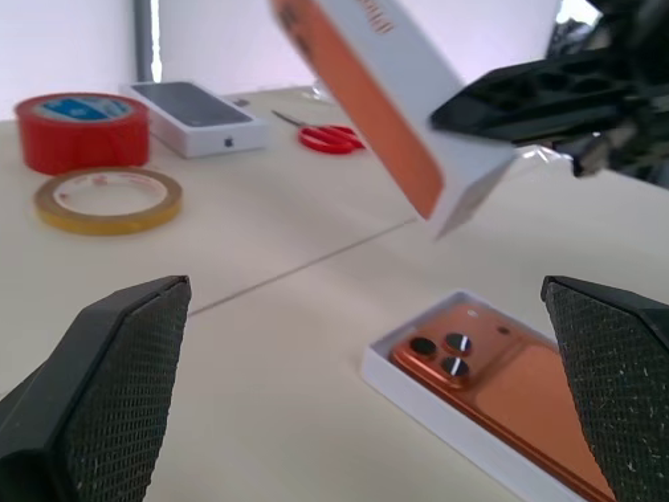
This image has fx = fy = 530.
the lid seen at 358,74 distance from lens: 23.5 cm
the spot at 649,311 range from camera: 7.6 cm
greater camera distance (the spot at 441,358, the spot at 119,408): the spot at 441,358
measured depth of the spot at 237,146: 54.2 cm
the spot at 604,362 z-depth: 8.3 cm
